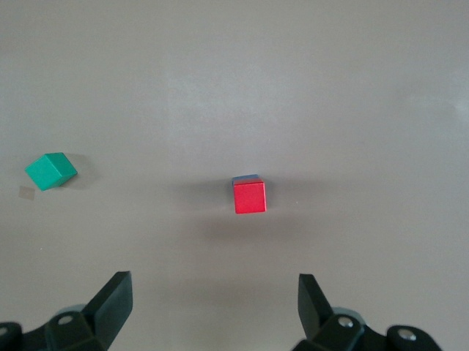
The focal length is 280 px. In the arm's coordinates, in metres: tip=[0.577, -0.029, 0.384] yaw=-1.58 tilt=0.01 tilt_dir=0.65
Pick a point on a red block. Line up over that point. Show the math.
Red block: at (249, 197)
Spot straight below the gripper: (229, 185)
Offset right in the image ≈ 0.034 m
Offset up in the image ≈ -0.006 m
Image right, in the arm's axes = (cos(yaw), sin(yaw)) = (cos(-1.58), sin(-1.58)) = (-0.009, -1.000)
Image up, in the arm's axes = (-sin(yaw), cos(yaw)) = (1.000, -0.009)
Move = offset right × image right + offset up × image up = 0.034 × (-0.009, -1.000) + (-0.006) × (1.000, -0.009) = (-0.006, -0.034) m
Goal = tip + move = (0.577, -0.029) + (-0.006, -0.034) = (0.571, -0.063) m
Distance to move = √((-0.006)² + (-0.034)²) = 0.035 m
Lined up to begin with (within 0.02 m)? 0.035 ≥ 0.02, so no
